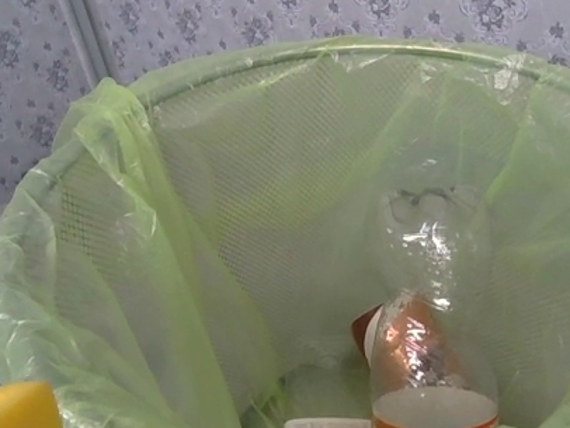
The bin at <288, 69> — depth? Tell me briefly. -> 31.6 centimetres from the camera.
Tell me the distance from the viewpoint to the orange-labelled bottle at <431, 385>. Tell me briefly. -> 34.8 centimetres from the camera.
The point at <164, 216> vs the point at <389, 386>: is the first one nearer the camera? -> Yes.
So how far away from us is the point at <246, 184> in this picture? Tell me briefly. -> Around 34.1 centimetres.
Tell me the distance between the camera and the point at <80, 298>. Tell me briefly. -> It's 22.1 centimetres away.
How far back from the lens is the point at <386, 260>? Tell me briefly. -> 35.0 centimetres from the camera.
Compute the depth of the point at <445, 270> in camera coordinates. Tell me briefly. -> The point at <445, 270> sits about 31.6 centimetres away.
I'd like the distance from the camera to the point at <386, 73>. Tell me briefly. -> The depth is 31.4 centimetres.
